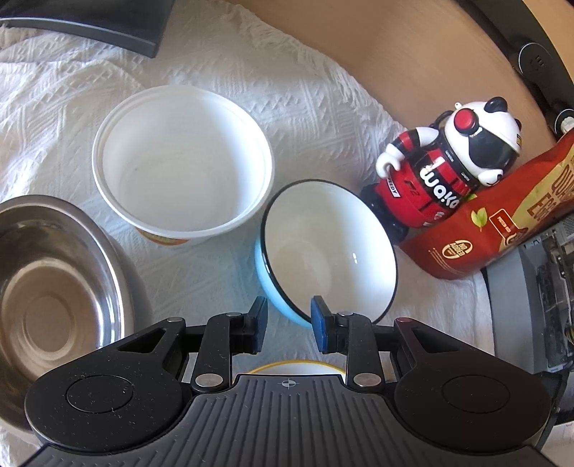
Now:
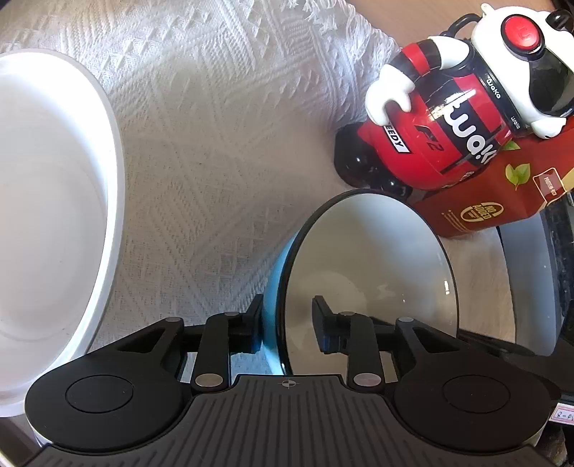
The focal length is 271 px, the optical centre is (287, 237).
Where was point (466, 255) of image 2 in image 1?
[454, 297]
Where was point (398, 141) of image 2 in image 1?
[394, 190]
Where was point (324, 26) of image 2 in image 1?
[362, 117]
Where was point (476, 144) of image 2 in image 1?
[440, 191]
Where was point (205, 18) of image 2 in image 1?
[296, 101]
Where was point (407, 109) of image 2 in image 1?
[398, 169]
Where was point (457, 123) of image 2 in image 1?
[427, 178]
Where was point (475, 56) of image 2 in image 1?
[442, 137]
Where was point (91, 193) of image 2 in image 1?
[218, 177]
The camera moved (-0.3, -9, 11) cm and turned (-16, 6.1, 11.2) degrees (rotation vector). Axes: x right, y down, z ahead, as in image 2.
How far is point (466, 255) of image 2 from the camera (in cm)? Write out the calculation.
Same point in image 1: (454, 297)
Lens distortion: too large to triangulate
Depth by eye ≈ 30.5 cm
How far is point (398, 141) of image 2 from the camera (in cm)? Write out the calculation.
Same point in image 1: (394, 190)
Lens distortion: too large to triangulate
Depth by eye ≈ 17.0 cm
